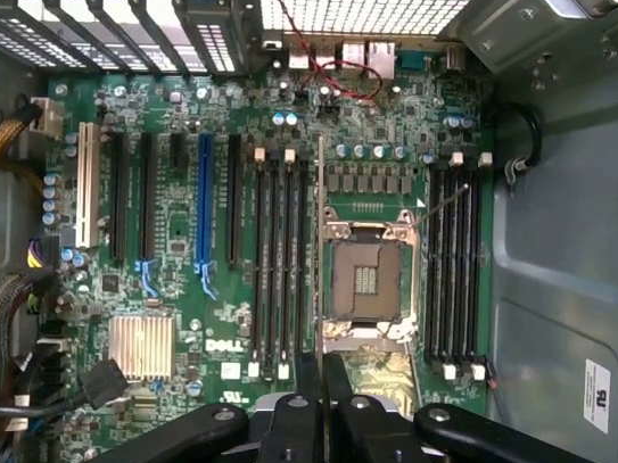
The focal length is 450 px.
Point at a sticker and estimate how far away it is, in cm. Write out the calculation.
Location: (596, 394)
Endpoints: (596, 364), (596, 427)
Size in the image = 427 - 364 = 63 px
Actual size ≈ 2.9 cm
Depth = focal length × actual size / size in the image = 450 × 2.9 / 63 = 20.7 cm
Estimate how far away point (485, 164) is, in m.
0.306
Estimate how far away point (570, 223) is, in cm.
24.3
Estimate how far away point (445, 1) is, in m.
0.237
